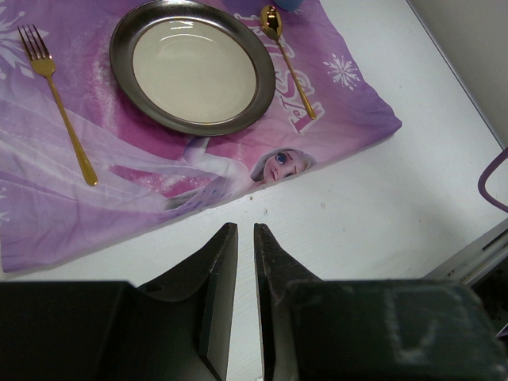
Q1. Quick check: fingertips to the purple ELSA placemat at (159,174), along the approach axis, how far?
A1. approximately 17.0 cm

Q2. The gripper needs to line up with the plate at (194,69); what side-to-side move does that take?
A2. left by 8.0 cm

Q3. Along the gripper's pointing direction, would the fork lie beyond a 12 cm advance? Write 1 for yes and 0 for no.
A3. 1

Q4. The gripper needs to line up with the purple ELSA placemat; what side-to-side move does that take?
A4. left by 10.8 cm

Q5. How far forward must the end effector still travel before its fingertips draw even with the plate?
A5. approximately 33.2 cm

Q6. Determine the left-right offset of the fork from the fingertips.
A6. left by 24.8 cm

